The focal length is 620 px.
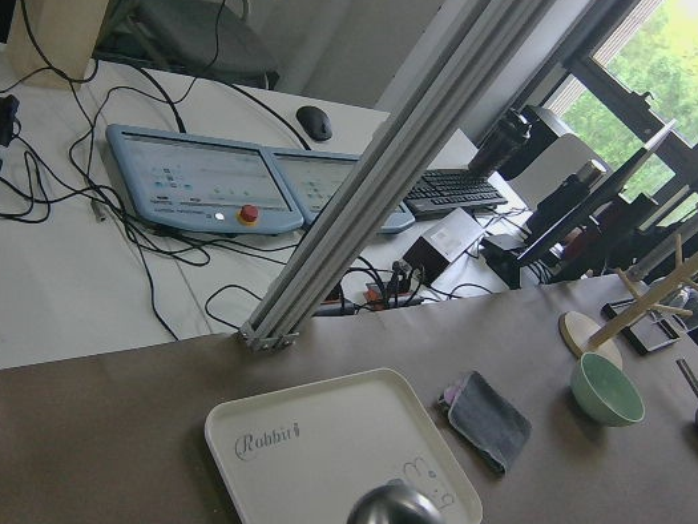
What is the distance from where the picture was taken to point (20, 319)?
717 millimetres

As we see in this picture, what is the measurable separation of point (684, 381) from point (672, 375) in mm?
38

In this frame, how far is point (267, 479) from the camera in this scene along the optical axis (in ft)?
2.054

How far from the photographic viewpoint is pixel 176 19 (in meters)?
2.142

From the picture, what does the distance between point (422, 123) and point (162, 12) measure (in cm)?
189.2

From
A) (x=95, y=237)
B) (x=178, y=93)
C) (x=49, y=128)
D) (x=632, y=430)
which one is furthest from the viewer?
(x=178, y=93)

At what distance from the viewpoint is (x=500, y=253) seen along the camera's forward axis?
142.8 centimetres

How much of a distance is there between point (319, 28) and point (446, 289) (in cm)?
179.0

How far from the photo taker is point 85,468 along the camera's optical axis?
1.765ft

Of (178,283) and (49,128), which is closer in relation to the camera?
(178,283)

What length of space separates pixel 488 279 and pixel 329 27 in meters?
1.686

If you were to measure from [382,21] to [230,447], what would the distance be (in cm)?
223.0

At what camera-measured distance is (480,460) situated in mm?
814

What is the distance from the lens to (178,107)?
1192 mm

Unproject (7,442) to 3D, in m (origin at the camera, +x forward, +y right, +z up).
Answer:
(0.519, -0.286, -0.151)

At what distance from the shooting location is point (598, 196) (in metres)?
1.085

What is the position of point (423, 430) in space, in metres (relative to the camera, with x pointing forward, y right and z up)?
(0.789, 0.095, -0.215)

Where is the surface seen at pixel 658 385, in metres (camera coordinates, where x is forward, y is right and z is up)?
(1.243, 0.625, -0.248)

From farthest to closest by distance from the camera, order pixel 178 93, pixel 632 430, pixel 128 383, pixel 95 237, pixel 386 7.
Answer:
pixel 386 7
pixel 178 93
pixel 632 430
pixel 95 237
pixel 128 383

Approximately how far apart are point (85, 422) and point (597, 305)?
1.111m

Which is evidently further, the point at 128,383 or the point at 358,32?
the point at 358,32

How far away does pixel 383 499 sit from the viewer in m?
0.177

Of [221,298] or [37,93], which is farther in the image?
[37,93]
